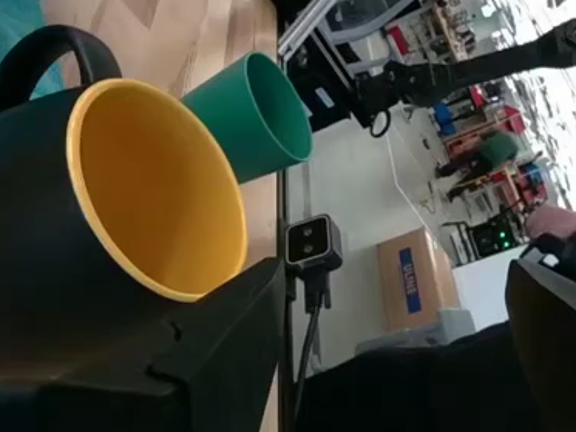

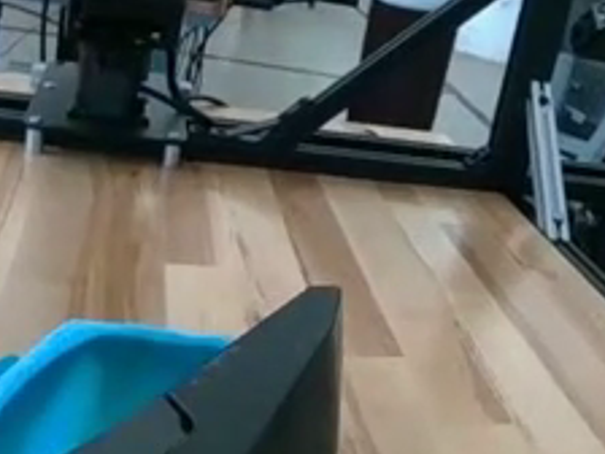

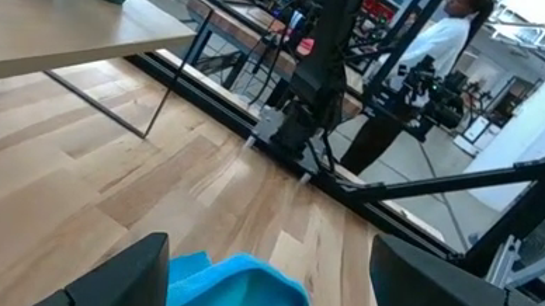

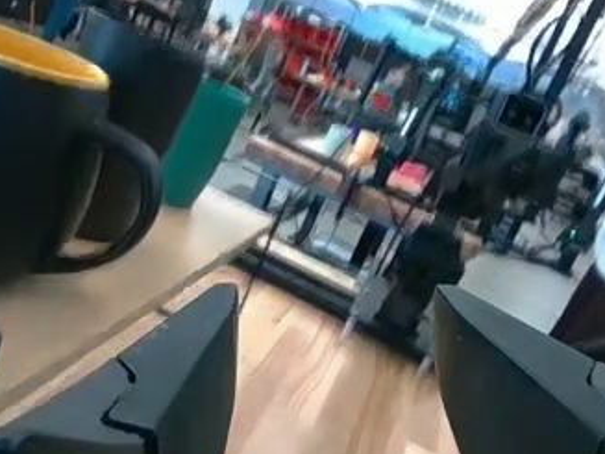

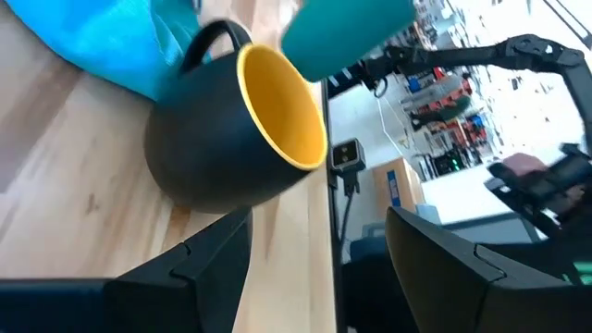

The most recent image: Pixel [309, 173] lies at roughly 0.19 m from the camera.
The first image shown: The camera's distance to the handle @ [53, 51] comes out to 0.23 m.
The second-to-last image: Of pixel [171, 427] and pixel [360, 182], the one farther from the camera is pixel [360, 182].
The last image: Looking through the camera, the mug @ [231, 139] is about 0.17 m away.
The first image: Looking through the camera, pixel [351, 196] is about 3.32 m away.
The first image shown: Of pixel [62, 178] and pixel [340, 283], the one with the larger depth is pixel [340, 283].
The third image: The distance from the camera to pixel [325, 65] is 0.72 m.
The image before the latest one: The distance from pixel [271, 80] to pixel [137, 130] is 4.93 m.
